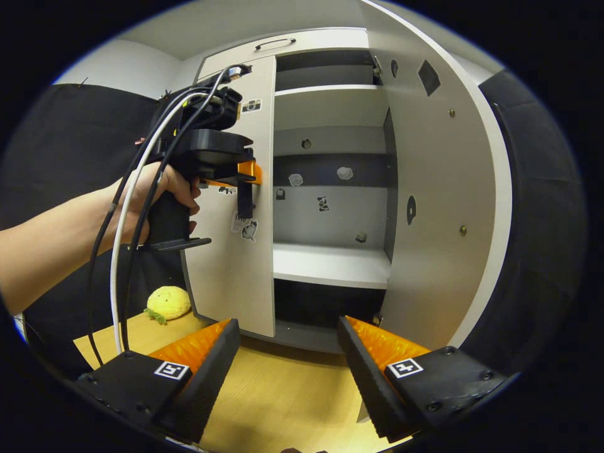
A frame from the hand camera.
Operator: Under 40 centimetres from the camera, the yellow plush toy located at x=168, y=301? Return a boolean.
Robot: False
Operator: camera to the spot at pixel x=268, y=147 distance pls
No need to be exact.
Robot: 36 centimetres.
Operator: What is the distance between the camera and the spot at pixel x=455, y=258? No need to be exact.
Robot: 12 centimetres.
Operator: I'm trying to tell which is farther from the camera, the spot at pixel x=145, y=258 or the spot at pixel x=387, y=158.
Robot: The spot at pixel x=145, y=258.
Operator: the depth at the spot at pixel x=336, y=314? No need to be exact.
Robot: 55 centimetres.
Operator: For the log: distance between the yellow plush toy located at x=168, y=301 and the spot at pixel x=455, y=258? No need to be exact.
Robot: 82 centimetres.
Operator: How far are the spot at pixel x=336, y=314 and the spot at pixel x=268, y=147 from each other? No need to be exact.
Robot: 54 centimetres.
